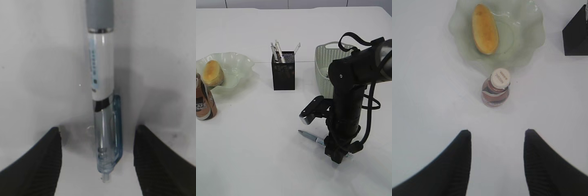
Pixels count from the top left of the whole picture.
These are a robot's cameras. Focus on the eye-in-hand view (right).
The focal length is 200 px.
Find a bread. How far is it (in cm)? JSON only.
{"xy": [484, 28], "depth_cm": 44.1}
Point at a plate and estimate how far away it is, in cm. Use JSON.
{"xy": [528, 37], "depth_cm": 48.9}
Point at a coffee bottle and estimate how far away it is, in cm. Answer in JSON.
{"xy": [496, 86], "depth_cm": 32.2}
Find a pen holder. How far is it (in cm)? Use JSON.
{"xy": [586, 39], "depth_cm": 42.8}
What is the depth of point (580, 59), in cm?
51.6
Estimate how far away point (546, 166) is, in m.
0.08
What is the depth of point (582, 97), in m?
0.49
